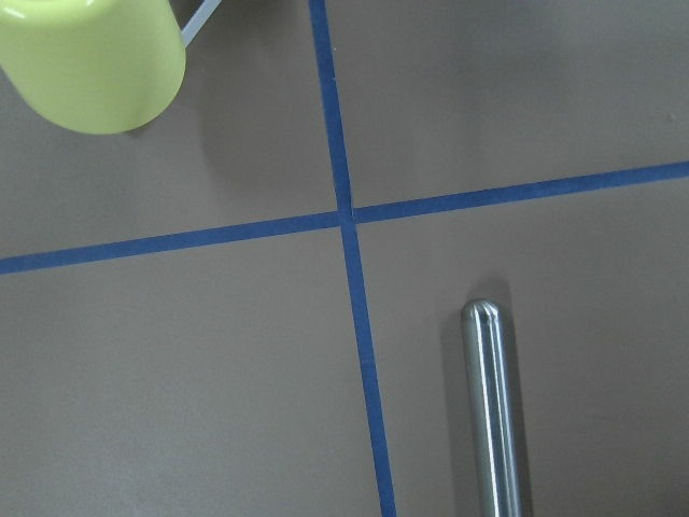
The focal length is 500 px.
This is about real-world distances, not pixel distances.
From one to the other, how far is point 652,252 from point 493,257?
10.1 cm

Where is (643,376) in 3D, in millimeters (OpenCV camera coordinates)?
(193, 75, 324)

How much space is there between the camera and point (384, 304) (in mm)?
318

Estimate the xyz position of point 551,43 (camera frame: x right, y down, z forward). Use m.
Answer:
(0.125, -0.132, 0.302)

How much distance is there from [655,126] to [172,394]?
34.6 centimetres

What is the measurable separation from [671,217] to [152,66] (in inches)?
12.11

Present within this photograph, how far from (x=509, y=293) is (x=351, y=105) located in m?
0.154

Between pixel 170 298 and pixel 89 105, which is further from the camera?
pixel 170 298

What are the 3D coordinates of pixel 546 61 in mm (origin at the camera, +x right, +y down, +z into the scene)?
(122, -121, 303)

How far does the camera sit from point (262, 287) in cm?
31.6

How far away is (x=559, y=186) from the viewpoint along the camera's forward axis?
31.1 cm

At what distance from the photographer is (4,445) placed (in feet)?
1.065

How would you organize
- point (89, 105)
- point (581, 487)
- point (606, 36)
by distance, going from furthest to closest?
point (581, 487)
point (606, 36)
point (89, 105)

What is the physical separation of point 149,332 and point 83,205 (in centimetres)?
8.9

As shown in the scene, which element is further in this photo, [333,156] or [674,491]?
[674,491]

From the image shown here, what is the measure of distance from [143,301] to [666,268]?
0.332m

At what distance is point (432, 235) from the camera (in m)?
0.313

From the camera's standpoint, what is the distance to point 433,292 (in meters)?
0.317

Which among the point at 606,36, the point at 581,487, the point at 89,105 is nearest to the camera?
the point at 89,105

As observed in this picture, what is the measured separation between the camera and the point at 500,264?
1.036ft

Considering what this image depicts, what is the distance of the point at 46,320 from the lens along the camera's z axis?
0.317 meters

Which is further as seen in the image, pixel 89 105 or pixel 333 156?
pixel 333 156

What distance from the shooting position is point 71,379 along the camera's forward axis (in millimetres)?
321
